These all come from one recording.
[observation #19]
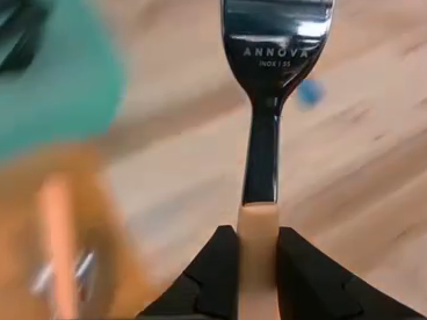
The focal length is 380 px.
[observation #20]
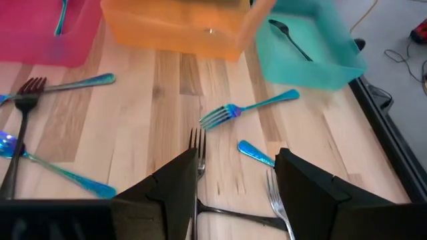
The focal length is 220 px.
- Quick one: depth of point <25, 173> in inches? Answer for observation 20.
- about 9.8 in
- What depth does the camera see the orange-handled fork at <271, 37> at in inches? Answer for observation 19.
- about 4.3 in
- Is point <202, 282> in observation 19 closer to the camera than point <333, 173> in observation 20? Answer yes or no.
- yes
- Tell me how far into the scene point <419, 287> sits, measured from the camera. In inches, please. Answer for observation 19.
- about 12.0 in
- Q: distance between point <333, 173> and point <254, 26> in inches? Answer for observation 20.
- about 10.5 in
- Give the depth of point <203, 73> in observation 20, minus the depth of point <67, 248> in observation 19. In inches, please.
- 5.8 in
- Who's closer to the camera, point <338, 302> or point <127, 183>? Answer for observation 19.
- point <338, 302>
